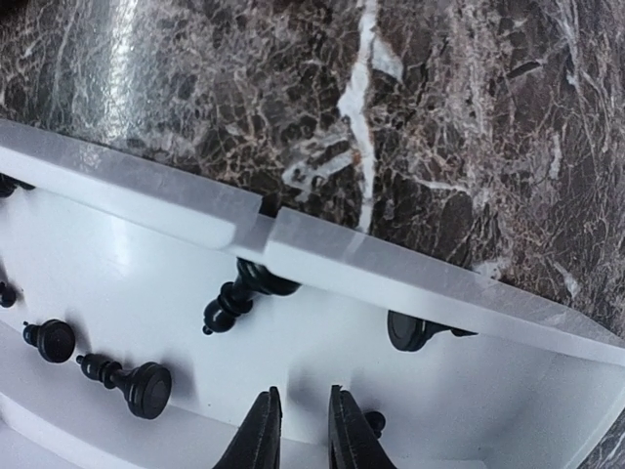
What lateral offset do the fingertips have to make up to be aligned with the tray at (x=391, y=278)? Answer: It's 0.6 in right.
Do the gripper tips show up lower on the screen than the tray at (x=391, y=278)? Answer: Yes.
